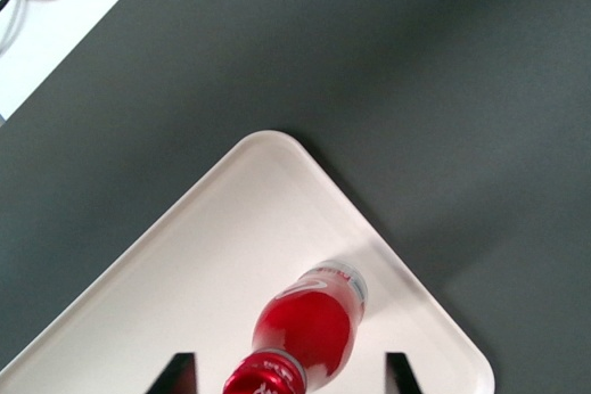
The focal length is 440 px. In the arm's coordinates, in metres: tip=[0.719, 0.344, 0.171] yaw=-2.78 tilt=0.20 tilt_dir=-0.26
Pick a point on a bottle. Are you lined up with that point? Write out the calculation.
Bottle: at (303, 337)
Spot straight below the gripper: (288, 364)
Error right in the image: about -0.001 m
Error up in the image: about -0.001 m
Image right, in the arm's axes = (cos(yaw), sin(yaw)) = (cos(-2.78), sin(-2.78)) = (-0.935, -0.354)
Image up, in the arm's axes = (-sin(yaw), cos(yaw)) = (0.354, -0.935)
Move = error right * image right + error up * image up = -0.001 * (-0.935, -0.354) + (-0.001) * (0.354, -0.935) = (0.001, 0.001) m
Goal = tip + move = (0.719, 0.344) + (0.001, 0.001) = (0.720, 0.345) m
Length of the move = sqrt(0.001^2 + 0.001^2) = 0.001 m
Lined up (within 0.02 m)? 0.001 < 0.02, so yes
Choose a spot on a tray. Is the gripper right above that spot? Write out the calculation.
Tray: at (265, 215)
Spot straight below the gripper: (288, 364)
Error right in the image: about -0.055 m
Error up in the image: about 0.054 m
Image right, in the arm's axes = (cos(yaw), sin(yaw)) = (cos(-2.78), sin(-2.78)) = (-0.935, -0.354)
Image up, in the arm's axes = (-sin(yaw), cos(yaw)) = (0.354, -0.935)
Move = error right * image right + error up * image up = -0.055 * (-0.935, -0.354) + 0.054 * (0.354, -0.935) = (0.071, -0.031) m
Goal = tip + move = (0.719, 0.344) + (0.071, -0.031) = (0.790, 0.313) m
Length of the move = sqrt(0.071^2 + (-0.031)^2) = 0.077 m
Lined up (within 0.02 m)? 0.077 >= 0.02, so no
